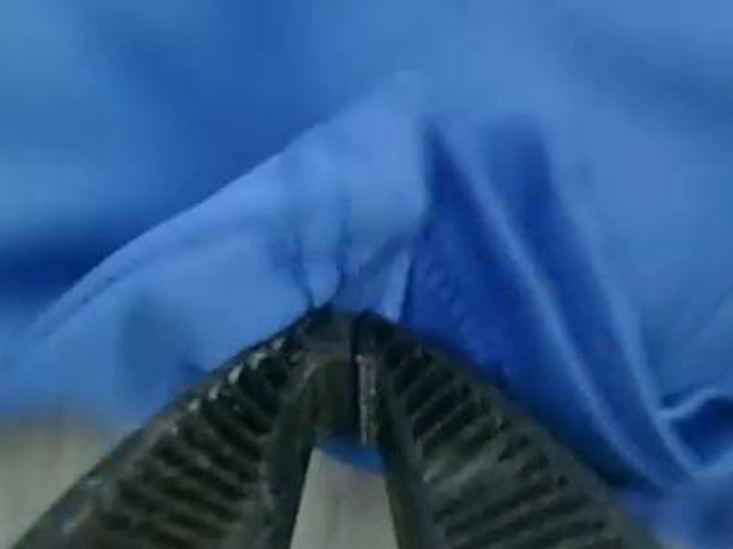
- At what distance from the camera does the spot at pixel (198, 264) appear? Use inches.
- Close to 5.2 inches.
- At what distance from the camera does the spot at pixel (294, 277) appear? Use inches.
- 5.3 inches, roughly.
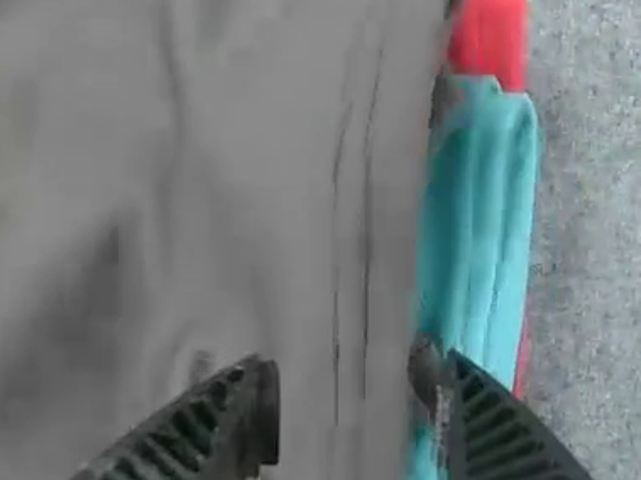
- At what distance from the camera does the spot at pixel (575, 158) appear? Use inches.
- Close to 9.5 inches.
- At what distance from the camera does the teal shirt at (477, 222) appear? Use inches.
- 7.3 inches, roughly.
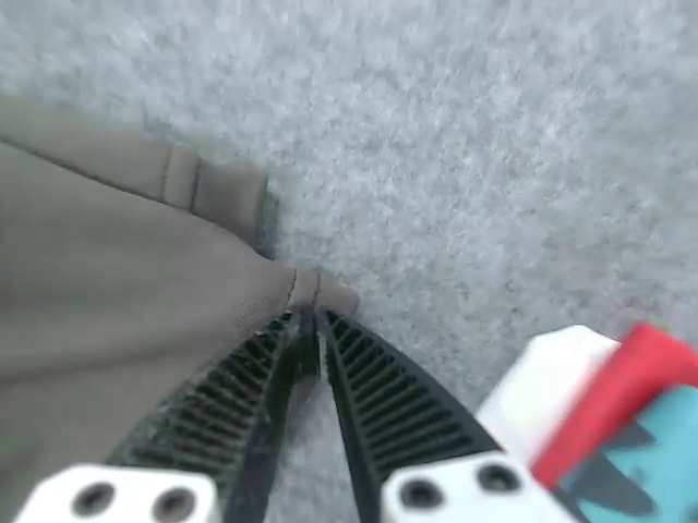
- At what distance from the camera does the fabric at (131, 274) appear? Use inches.
- Close to 5.2 inches.
- At what distance from the camera does the teal shirt at (661, 475) appear? Use inches.
- 4.2 inches, roughly.
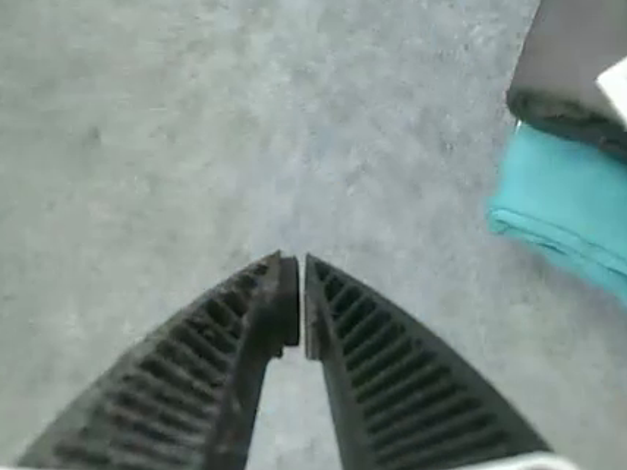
- At what distance from the camera does the black shirt at (595, 37) appear? Use inches.
- Close to 5.7 inches.
- At what distance from the camera does the teal shirt at (610, 242) appear? Use inches.
- 6.4 inches, roughly.
